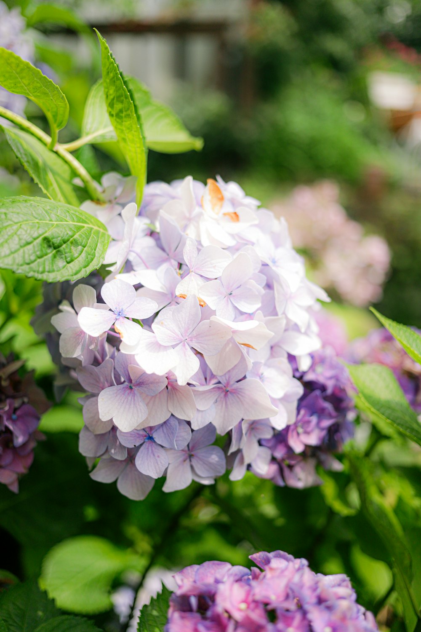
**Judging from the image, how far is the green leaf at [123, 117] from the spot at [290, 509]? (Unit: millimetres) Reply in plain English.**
Roughly 309 mm in a straight line.

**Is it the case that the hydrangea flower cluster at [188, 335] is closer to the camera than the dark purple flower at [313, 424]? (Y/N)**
Y

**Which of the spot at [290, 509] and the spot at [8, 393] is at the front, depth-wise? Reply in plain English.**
The spot at [8, 393] is the nearer one.

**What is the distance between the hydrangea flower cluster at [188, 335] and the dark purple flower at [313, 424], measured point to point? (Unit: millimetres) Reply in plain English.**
Looks like 111 mm.

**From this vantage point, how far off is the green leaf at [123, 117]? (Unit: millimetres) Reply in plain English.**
About 388 mm from the camera.

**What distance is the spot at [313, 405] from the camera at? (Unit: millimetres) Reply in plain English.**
The spot at [313, 405] sits about 423 mm away.

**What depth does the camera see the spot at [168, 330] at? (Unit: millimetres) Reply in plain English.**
It's 351 mm away.

